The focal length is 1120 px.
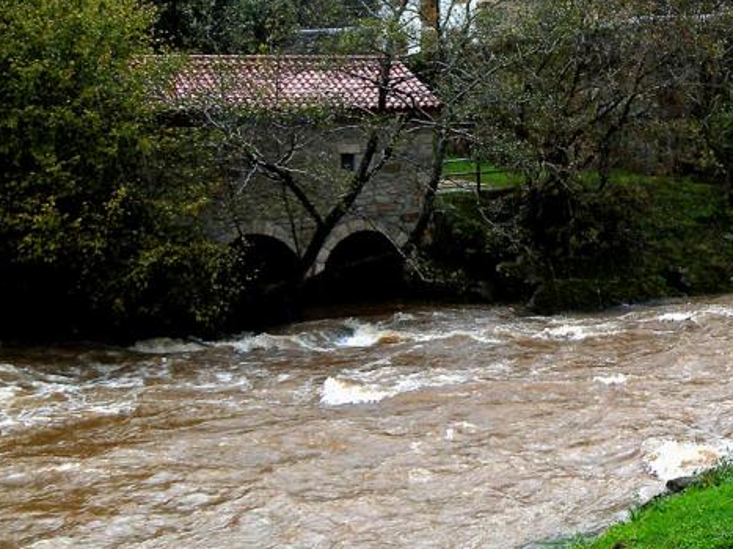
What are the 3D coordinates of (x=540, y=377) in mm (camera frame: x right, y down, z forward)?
(2687, 1586, 17167)

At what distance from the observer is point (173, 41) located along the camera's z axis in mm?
32594

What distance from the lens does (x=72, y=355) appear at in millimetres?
19270

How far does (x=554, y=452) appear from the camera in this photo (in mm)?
13255

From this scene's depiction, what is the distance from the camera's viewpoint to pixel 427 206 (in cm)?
2364

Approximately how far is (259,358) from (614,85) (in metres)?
10.1

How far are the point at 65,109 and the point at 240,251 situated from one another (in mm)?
4520

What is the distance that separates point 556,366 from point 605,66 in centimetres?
939

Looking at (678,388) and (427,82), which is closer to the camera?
(678,388)

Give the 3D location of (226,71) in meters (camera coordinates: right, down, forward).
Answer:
(-2.61, -3.89, 21.84)

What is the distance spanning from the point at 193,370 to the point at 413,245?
254 inches

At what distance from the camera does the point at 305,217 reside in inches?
940

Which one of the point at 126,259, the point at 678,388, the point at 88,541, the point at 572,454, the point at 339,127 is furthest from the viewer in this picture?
the point at 339,127

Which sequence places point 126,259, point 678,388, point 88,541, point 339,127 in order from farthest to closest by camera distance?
1. point 339,127
2. point 126,259
3. point 678,388
4. point 88,541

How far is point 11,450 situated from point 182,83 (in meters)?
10.2

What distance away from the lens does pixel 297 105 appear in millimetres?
22021

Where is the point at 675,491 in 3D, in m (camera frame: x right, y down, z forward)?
(2.88, 2.04, 10.26)

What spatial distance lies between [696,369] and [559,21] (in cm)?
953

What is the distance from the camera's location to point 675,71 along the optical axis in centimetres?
2602

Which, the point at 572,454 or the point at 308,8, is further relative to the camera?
the point at 308,8

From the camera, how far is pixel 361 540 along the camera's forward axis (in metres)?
11.0

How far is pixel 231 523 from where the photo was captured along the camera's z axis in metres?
11.6

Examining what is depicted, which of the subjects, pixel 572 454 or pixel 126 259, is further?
pixel 126 259
